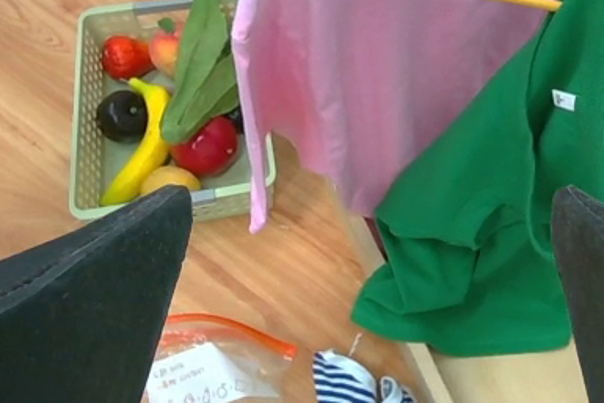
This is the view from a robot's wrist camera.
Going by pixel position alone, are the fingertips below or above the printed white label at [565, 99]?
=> below
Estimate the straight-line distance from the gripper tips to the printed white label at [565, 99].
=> 264 mm
